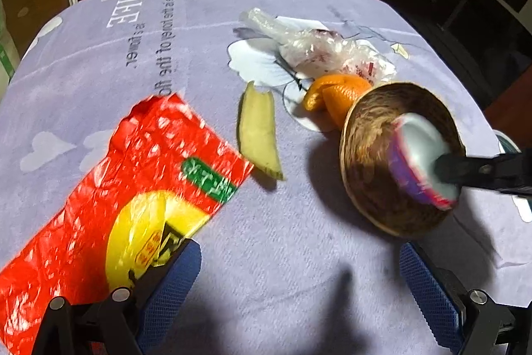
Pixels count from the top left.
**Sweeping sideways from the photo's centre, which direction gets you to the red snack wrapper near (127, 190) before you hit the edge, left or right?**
Left

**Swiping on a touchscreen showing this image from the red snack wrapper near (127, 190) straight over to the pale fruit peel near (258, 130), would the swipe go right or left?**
Right

